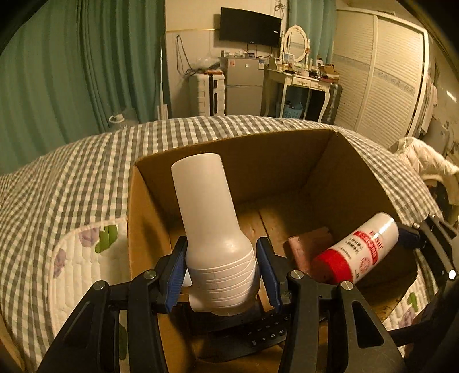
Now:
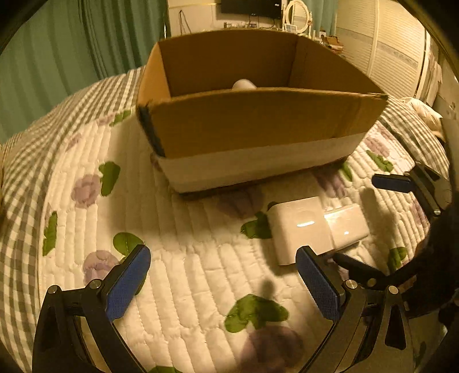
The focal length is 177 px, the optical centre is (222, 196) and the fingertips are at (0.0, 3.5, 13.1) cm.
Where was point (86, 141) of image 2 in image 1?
[73, 269]
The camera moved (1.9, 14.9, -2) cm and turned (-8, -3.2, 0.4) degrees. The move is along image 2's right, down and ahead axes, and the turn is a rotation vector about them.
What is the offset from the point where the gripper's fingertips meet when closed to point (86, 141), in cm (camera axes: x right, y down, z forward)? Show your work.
Same point in image 1: (73, 269)
Lens distortion: too large to triangulate
Estimated depth: about 18.8 cm
Right of the camera: about -19.4 cm
Down from the camera: about -7.8 cm
From the fingertips = (right, down, depth) - fingertips = (-19.4, -7.8, 18.8) - (0.0, 3.5, 13.1) = (-19.4, -11.3, 5.7) cm
Between the fingers? no
